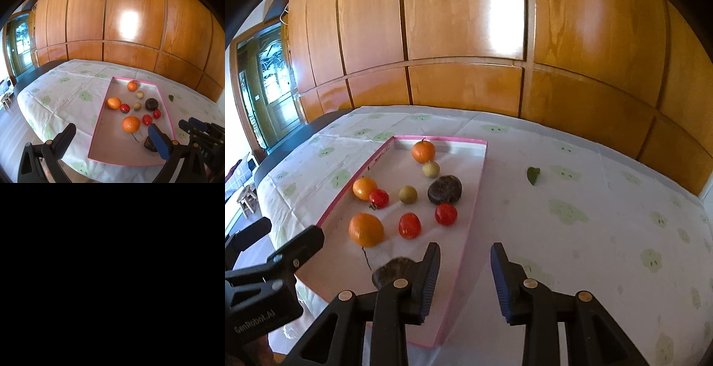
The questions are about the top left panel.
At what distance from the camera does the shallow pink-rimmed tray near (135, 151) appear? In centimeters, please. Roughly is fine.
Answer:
16 cm.
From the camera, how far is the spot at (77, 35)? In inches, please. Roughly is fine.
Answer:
21 in.
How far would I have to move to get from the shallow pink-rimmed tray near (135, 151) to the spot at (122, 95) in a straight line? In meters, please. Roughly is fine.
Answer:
0.19 m.
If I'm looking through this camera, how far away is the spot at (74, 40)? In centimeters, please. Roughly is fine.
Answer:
56 cm.
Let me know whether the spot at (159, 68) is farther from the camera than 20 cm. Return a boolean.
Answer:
True
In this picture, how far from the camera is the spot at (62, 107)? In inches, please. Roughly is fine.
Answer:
10 in.
